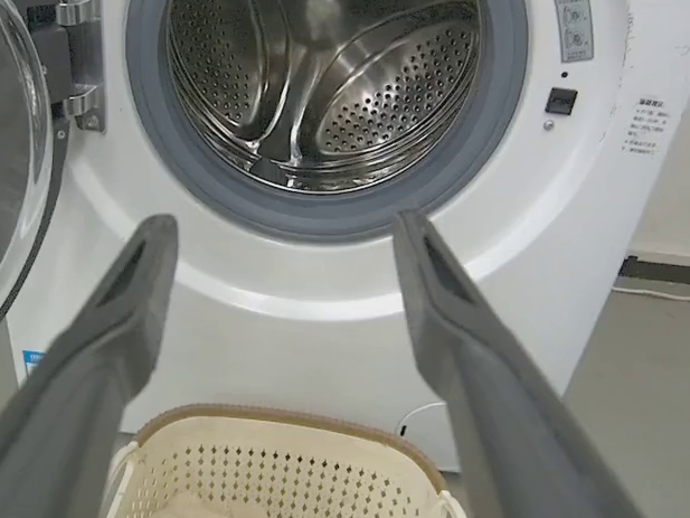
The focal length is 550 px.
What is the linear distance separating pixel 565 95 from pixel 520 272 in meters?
0.166

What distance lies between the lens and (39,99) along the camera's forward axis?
28.0 centimetres

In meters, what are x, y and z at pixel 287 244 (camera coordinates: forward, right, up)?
(0.537, -0.059, 0.014)

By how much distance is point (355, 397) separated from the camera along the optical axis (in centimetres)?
61.5

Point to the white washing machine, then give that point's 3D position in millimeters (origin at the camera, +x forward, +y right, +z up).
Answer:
(594, 179), at (484, 212, 69)

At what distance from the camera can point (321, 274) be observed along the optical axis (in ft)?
1.813

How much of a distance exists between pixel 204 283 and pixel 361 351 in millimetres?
176

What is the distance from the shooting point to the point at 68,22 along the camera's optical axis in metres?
0.391

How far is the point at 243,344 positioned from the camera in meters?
0.576

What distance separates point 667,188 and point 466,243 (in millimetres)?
743

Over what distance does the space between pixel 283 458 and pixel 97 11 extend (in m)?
0.457

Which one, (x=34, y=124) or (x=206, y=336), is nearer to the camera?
(x=34, y=124)

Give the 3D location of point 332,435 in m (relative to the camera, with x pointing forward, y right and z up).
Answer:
(0.564, -0.016, -0.174)

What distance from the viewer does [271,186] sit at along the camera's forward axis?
542 millimetres

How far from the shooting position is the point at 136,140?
47.6cm

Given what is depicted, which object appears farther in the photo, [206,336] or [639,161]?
[206,336]

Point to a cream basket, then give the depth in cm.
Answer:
(281, 459), 57.7 cm

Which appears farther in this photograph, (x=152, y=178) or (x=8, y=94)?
(x=152, y=178)

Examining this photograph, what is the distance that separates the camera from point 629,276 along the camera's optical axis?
1168 millimetres
